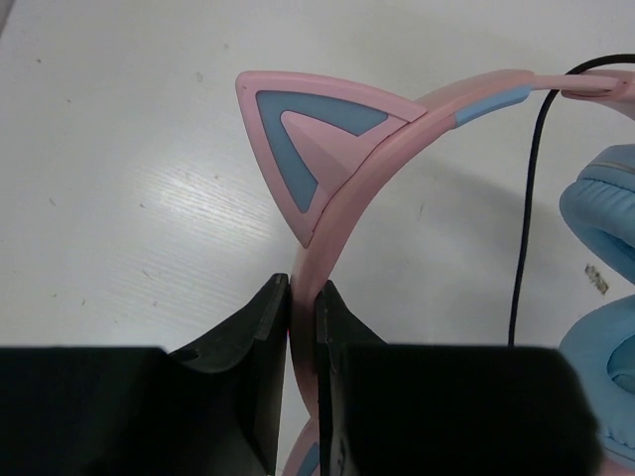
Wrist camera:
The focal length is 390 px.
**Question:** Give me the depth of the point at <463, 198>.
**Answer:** 336 mm

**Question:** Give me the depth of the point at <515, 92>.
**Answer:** 114 mm

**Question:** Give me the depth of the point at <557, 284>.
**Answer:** 344 mm

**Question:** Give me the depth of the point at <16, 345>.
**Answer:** 310 mm

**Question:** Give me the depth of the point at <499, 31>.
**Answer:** 335 mm

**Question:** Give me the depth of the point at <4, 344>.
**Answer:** 309 mm

